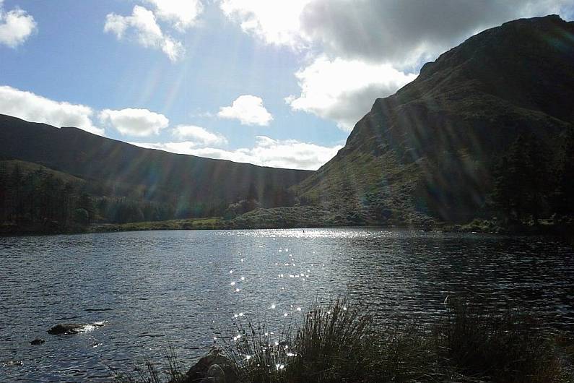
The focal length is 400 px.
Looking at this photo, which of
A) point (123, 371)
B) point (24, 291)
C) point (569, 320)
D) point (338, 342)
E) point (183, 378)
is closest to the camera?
point (338, 342)

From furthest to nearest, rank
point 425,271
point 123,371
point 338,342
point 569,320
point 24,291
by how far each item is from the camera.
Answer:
1. point 425,271
2. point 24,291
3. point 569,320
4. point 123,371
5. point 338,342

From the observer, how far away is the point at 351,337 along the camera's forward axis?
13.1 m

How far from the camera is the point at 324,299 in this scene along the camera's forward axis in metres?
38.2

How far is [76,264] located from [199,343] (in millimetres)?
53381

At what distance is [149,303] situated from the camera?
38812mm

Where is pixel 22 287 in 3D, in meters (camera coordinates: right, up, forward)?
(-30.76, -11.22, 47.12)

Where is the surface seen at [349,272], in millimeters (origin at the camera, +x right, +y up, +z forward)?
(8718, -11274, 56188)

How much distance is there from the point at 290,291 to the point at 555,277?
30.2 metres

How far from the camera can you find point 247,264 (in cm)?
7038

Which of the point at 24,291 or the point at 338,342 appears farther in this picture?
the point at 24,291

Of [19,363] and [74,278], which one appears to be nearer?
[19,363]

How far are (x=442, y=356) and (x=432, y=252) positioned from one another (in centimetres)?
6781

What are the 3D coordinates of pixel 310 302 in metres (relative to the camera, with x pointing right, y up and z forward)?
(2.25, -10.45, 38.16)

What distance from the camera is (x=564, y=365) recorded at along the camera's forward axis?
1714 cm

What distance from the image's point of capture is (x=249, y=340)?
1050 inches

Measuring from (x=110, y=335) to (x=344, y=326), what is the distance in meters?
21.4

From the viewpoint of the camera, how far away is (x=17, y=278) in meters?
53.9

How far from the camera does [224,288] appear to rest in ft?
153

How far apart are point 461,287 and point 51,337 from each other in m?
36.6

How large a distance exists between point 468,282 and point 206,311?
93.8 feet

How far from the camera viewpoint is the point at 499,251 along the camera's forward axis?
242ft
